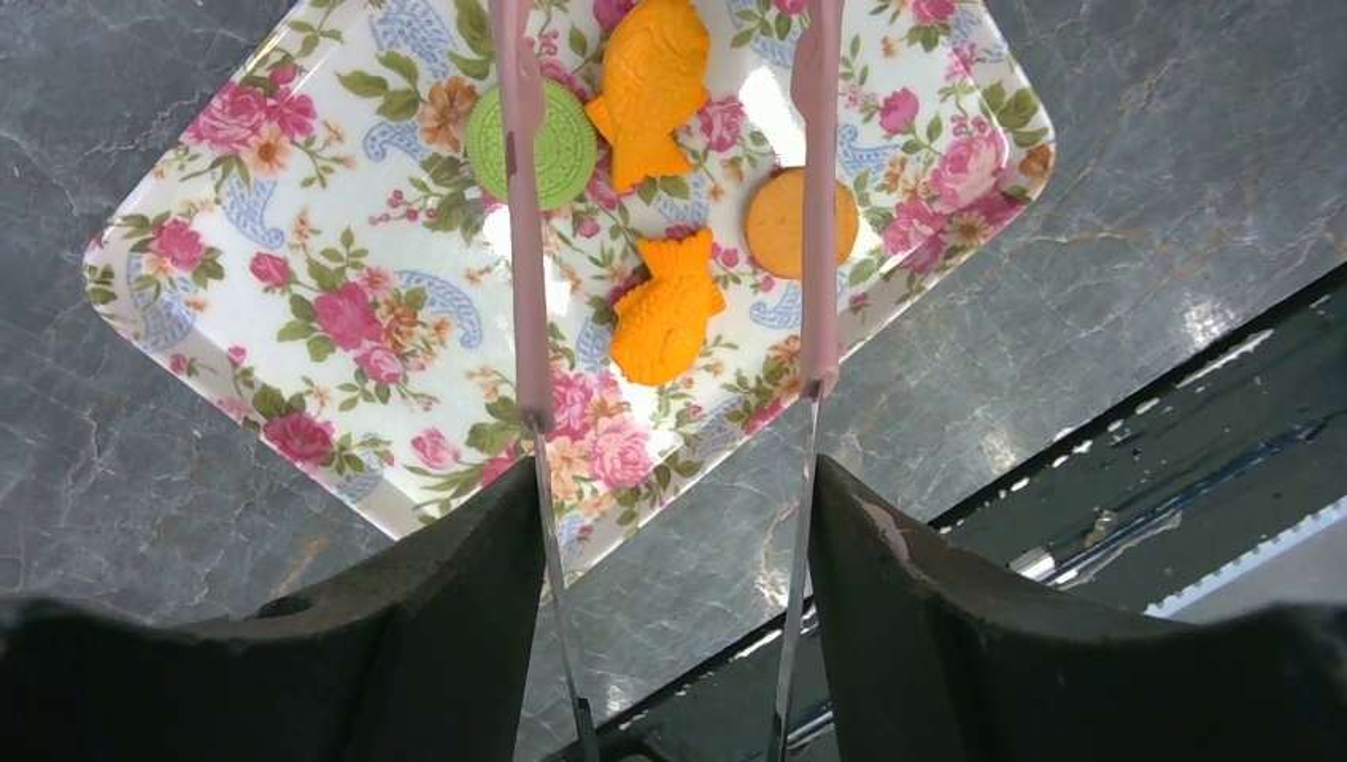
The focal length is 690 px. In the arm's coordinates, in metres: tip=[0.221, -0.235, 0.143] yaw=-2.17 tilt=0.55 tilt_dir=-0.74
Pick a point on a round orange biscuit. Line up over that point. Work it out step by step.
Round orange biscuit: at (774, 226)
Spot straight below the gripper: (651, 334)
Gap right in the picture ≈ 0.047 m
Gap up in the picture ≈ 0.038 m
Picture right, in the arm's axes = (cos(yaw), sin(yaw)) = (cos(-2.17), sin(-2.17)) = (-0.564, -0.826)
Picture up, in the arm's axes = (-sin(yaw), cos(yaw)) = (0.826, -0.564)
Move = gap right * picture right + gap up * picture up = 0.047 * (-0.564, -0.826) + 0.038 * (0.826, -0.564) = (0.005, -0.060) m
Target = tip + move = (0.221, -0.235) + (0.005, -0.060) = (0.226, -0.295) m
Length of the move = sqrt(0.005^2 + (-0.060)^2) = 0.060 m
Lined up before moving (within 0.02 m)? 0.060 >= 0.02, so no
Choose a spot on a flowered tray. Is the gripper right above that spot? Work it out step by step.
Flowered tray: at (296, 270)
Spot straight below the gripper: (651, 334)
Gap right in the picture ≈ -0.129 m
Gap up in the picture ≈ 0.024 m
Picture right, in the arm's axes = (cos(yaw), sin(yaw)) = (cos(-2.17), sin(-2.17)) = (-0.564, -0.826)
Picture up, in the arm's axes = (-sin(yaw), cos(yaw)) = (0.826, -0.564)
Move = gap right * picture right + gap up * picture up = -0.129 * (-0.564, -0.826) + 0.024 * (0.826, -0.564) = (0.093, 0.093) m
Target = tip + move = (0.221, -0.235) + (0.093, 0.093) = (0.314, -0.142) m
Length of the move = sqrt(0.093^2 + 0.093^2) = 0.132 m
Lined up (within 0.02 m)? 0.132 >= 0.02, so no
